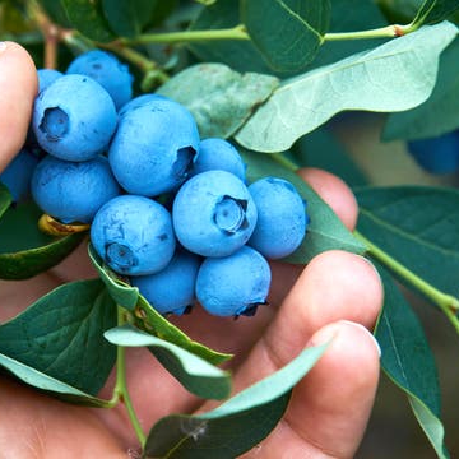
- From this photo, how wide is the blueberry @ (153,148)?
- 16 millimeters wide.
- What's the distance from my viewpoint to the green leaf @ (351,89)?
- 230 millimeters.
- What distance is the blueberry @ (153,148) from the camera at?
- 220 millimeters or so.
